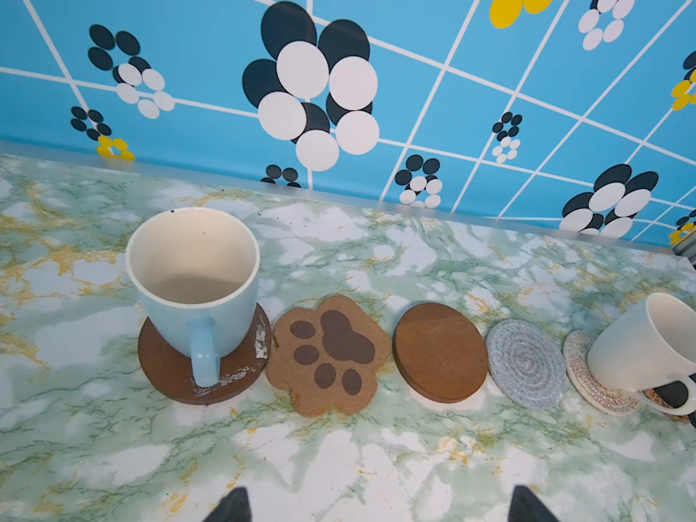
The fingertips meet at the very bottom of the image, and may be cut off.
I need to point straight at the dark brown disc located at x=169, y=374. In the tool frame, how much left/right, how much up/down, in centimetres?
left 17.7, then down 10.6

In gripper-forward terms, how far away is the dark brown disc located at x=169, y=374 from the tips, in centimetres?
19.1

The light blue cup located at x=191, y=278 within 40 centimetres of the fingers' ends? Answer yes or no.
Yes

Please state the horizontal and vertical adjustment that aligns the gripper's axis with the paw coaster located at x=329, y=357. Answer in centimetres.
left 4.4, then down 12.3

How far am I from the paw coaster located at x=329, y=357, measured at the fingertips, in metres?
0.273

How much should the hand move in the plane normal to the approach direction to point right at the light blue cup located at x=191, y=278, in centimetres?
left 15.4, then down 3.3

